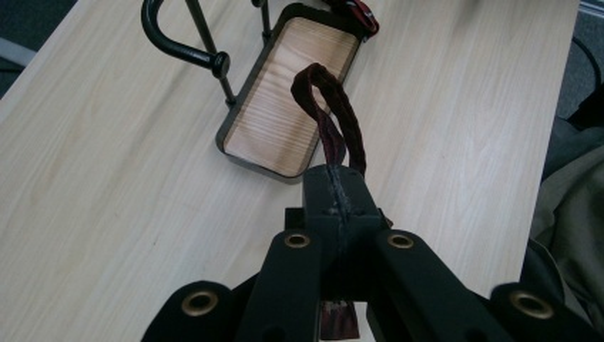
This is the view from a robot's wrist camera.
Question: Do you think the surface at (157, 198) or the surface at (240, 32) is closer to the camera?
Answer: The surface at (157, 198).

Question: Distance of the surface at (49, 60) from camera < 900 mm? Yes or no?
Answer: Yes.

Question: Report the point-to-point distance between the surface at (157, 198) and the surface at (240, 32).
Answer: Approximately 224 mm.

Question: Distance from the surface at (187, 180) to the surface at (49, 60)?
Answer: Approximately 244 mm.

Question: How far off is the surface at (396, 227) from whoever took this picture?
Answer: Approximately 312 mm.

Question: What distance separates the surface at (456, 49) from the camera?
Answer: Approximately 370 mm.

